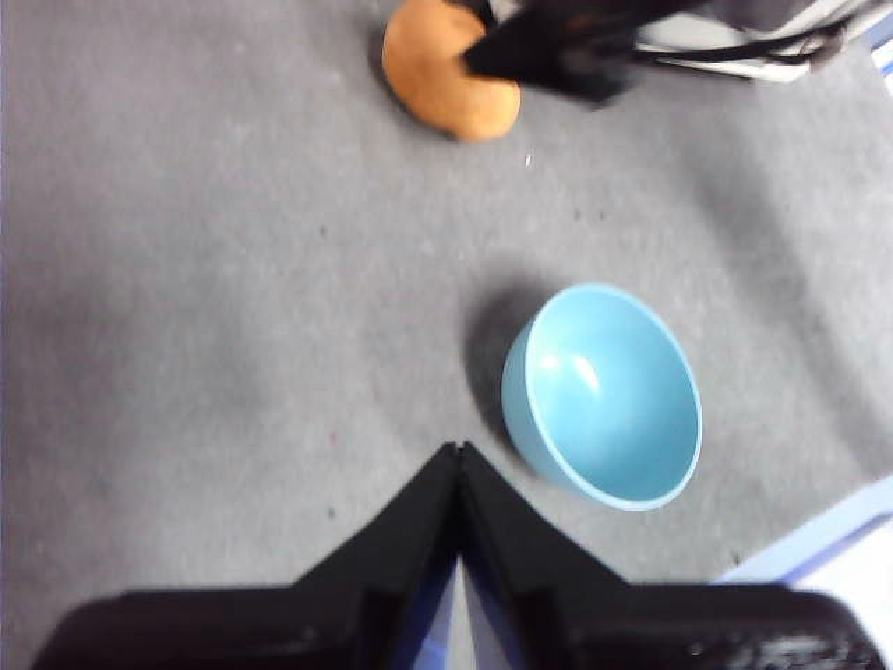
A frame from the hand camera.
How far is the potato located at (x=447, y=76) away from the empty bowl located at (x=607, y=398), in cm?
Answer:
About 21.3 centimeters.
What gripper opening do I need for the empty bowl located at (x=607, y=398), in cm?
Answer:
About 11.6 centimeters.
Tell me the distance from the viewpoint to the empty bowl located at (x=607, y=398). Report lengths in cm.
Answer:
About 38.4 centimeters.
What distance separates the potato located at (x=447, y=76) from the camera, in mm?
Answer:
About 371 millimeters.
